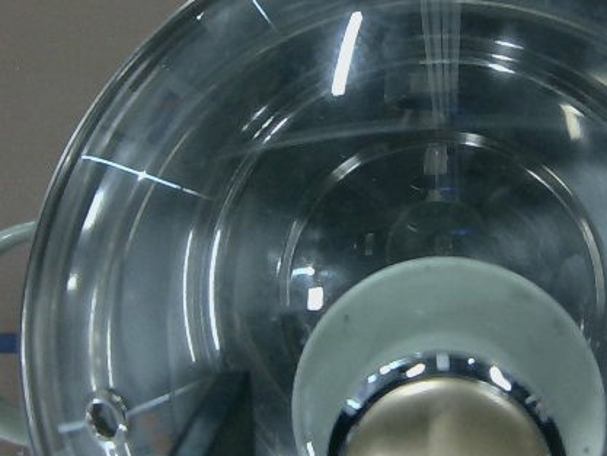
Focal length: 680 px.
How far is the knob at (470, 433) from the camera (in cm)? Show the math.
Actual size ≈ 3.7 cm
Edges: (347, 433), (542, 433)
Size in the image = 542 - 347 = 195 px
Distance = focal length · actual size / size in the image = 680 · 3.7 / 195 = 12.9 cm
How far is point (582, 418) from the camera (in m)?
0.14
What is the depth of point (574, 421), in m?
0.14
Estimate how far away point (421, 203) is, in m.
0.28
